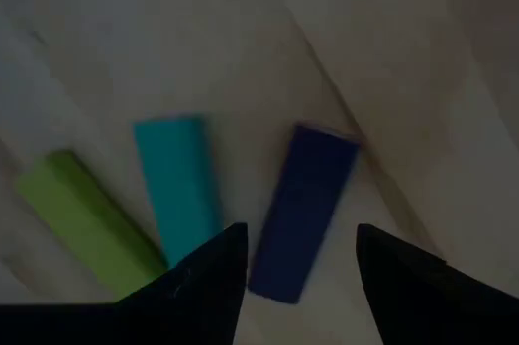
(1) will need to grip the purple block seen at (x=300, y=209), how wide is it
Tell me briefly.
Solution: It's about 0.9in across.
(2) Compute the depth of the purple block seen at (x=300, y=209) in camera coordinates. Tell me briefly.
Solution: It's roughly 4.8in from the lens.
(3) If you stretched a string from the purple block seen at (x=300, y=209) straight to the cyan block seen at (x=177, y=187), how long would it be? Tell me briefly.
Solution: Approximately 1.9in.
